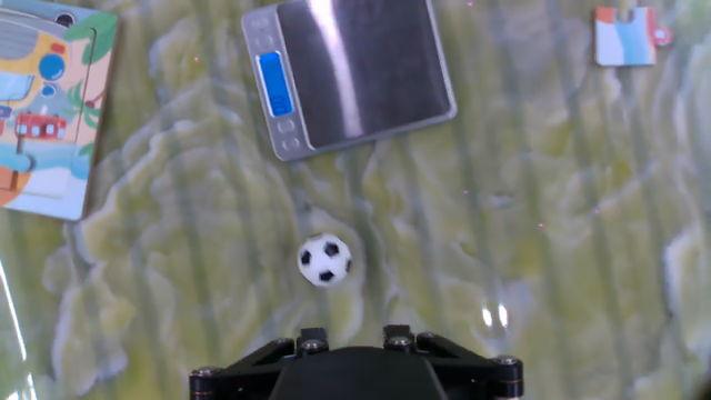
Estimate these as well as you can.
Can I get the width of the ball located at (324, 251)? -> About 3.5 centimetres, judging by the image.
